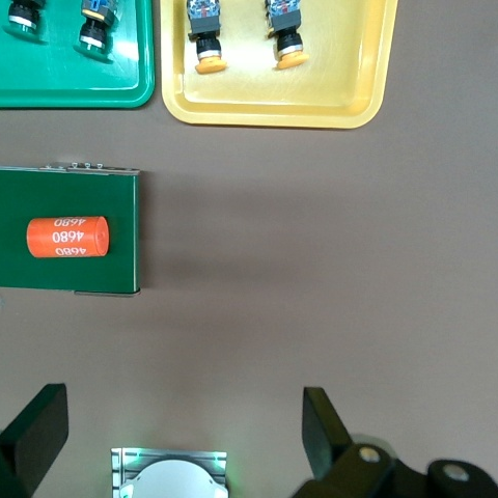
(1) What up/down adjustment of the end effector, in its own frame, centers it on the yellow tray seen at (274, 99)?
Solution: 21.0 cm up
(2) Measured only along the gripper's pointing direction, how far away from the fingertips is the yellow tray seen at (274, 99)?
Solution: 36.6 cm
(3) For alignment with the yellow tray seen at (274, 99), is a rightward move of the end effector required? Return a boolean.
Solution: true
